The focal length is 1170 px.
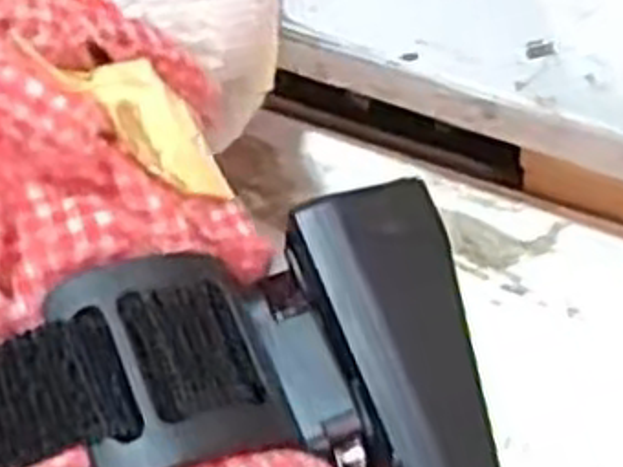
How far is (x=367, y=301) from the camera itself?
0.216 m

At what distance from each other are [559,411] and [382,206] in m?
0.126

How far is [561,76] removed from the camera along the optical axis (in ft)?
1.046

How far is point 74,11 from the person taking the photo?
0.204 m

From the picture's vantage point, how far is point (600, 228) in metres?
0.353

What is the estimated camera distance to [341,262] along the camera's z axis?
0.710 ft

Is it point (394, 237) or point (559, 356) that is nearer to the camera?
point (394, 237)

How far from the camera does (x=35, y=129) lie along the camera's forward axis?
18.3cm

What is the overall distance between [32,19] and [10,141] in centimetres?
2.4

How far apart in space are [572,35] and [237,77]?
0.107 metres

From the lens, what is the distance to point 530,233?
0.353m

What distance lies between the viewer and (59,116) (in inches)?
7.23

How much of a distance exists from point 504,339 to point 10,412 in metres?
0.188

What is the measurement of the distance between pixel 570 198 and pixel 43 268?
210 mm

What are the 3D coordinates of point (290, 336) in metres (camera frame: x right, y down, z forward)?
(-0.004, 0.018, 0.210)

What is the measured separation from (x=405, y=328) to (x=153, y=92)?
63 millimetres

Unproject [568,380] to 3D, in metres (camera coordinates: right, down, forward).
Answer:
(0.072, 0.041, 0.327)

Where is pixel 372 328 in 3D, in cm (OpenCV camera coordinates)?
(1.1, 1.7, 21.5)

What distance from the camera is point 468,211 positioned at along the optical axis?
1.177 feet

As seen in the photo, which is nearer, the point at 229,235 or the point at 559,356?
the point at 229,235
